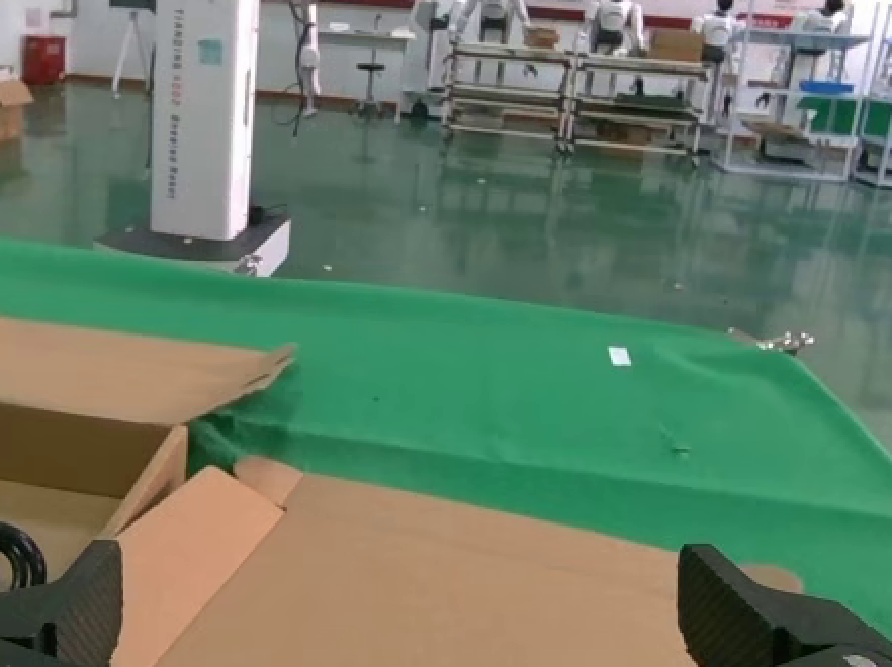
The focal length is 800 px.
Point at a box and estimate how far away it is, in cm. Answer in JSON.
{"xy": [670, 45], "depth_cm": 617.3}
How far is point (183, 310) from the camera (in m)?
0.748
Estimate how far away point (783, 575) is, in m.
0.427
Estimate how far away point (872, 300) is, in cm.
345.4
